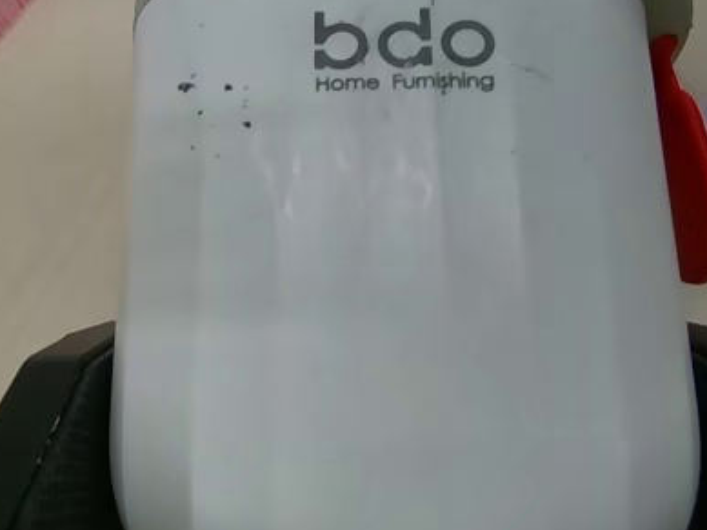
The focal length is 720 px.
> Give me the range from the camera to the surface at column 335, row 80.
Estimated at 7.7 cm.
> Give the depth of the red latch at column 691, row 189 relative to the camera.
I'd estimate 9.5 cm.
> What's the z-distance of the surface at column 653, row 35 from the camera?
9.2 cm or so.
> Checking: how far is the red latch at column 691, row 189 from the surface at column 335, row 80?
That's roughly 5.1 cm.
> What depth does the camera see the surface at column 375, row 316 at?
About 7.0 cm.
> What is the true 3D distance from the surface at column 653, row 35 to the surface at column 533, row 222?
Close to 3.7 cm.
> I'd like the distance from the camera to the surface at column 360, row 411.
6.7 cm from the camera.
